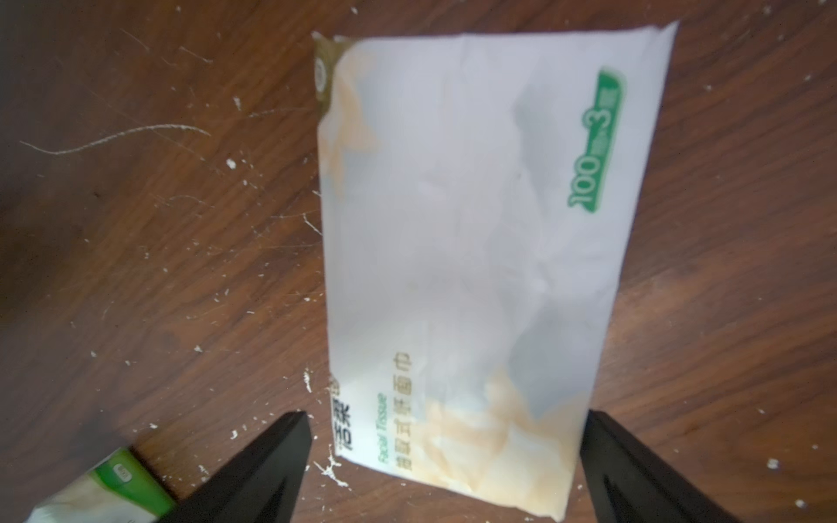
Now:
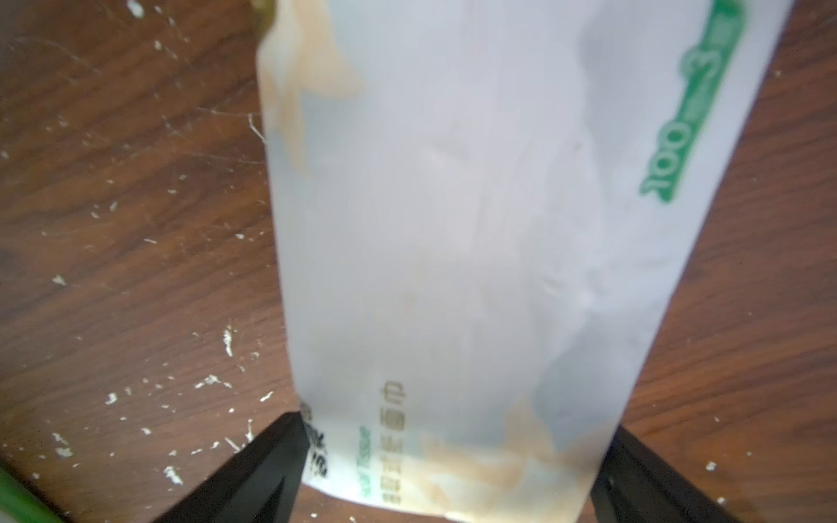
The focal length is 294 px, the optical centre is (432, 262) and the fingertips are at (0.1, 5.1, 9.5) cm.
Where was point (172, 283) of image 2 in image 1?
[267, 341]
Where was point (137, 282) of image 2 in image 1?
[245, 343]
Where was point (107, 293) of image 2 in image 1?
[226, 354]
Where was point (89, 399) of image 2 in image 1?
[220, 436]
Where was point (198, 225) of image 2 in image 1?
[279, 295]
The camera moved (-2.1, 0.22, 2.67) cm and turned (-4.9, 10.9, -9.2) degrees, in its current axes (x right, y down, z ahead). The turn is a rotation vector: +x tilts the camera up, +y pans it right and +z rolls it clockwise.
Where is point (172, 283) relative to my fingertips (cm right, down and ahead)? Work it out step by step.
Match in image 1: (267, 341)
Lens distortion: small
Corrected for the turn = (267, 341) rotated by (4.9, -10.9, 9.2) degrees = (177, 289)
Disparity in y = 289 - 283 = 6 px, too small to triangulate
Estimated depth ~ 13.2 cm
Right of the camera = (x - centre x) * depth / focal length = (172 - 432) * 13.2 / 294 = -11.7 cm
Down from the camera = (y - centre y) * depth / focal length = (283 - 262) * 13.2 / 294 = 0.9 cm
From the fingertips = (right, down, depth) - fingertips = (-11.7, 0.9, 13.2) - (0.1, 5.1, 9.5) = (-11.8, -4.2, 3.7) cm
Between the fingers? no
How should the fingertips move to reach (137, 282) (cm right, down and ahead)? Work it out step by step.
Match in image 1: (245, 343)
Lens distortion: small, but non-square pixels can throw off triangulation
Estimated depth ~ 13.3 cm
Right of the camera ~ -13.5 cm
Down from the camera ~ 0.8 cm
From the fingertips = (right, down, depth) - fingertips = (-13.5, 0.8, 13.3) - (0.1, 5.1, 9.5) = (-13.6, -4.3, 3.8) cm
Between the fingers? no
